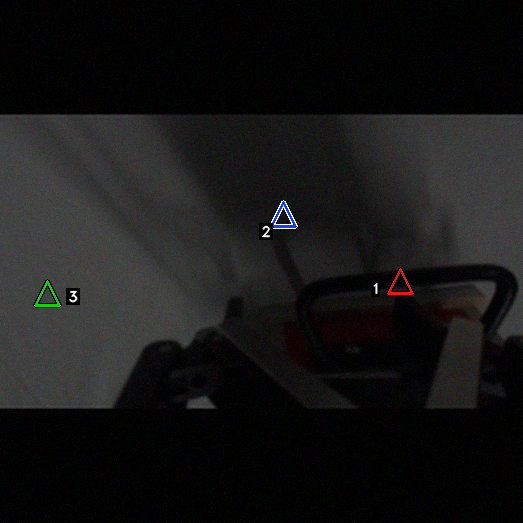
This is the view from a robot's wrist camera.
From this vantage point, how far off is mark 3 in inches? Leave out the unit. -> 7
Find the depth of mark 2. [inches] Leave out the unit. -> 6
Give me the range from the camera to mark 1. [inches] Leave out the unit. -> 5
